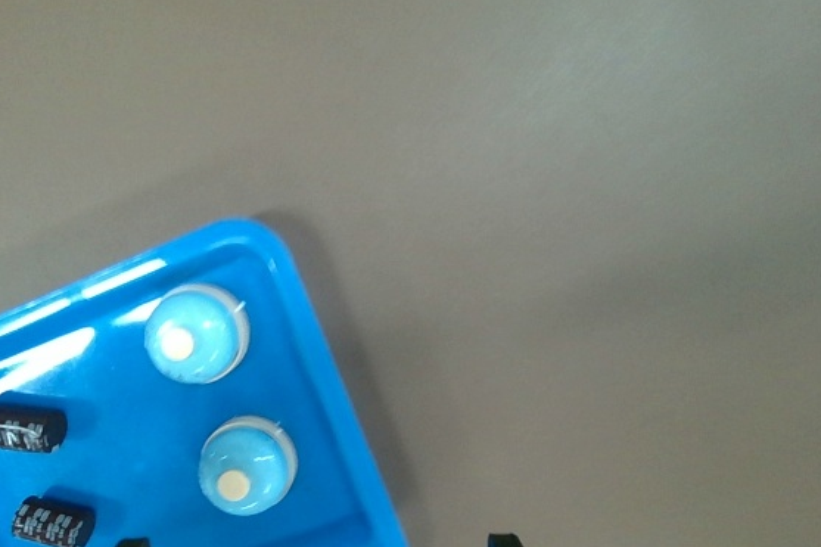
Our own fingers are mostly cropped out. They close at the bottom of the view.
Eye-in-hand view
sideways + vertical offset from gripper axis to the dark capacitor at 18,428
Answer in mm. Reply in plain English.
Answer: Go 211 mm left and 24 mm down.
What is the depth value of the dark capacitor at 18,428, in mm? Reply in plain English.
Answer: Somewhere near 374 mm.
